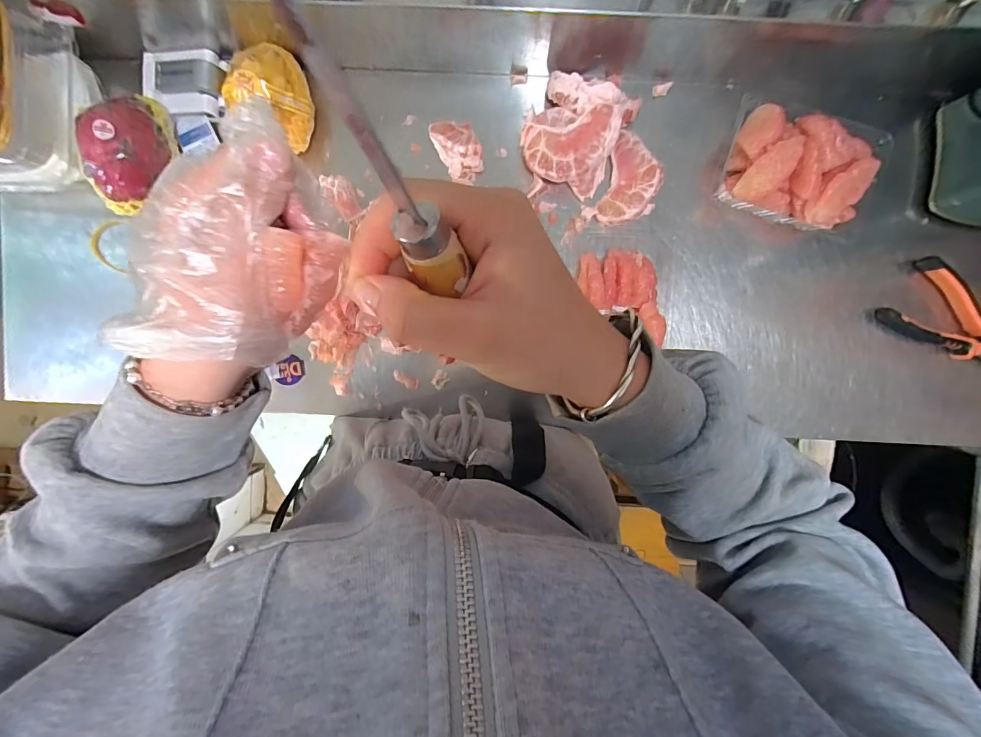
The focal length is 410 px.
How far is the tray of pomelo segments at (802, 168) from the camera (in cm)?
47.1
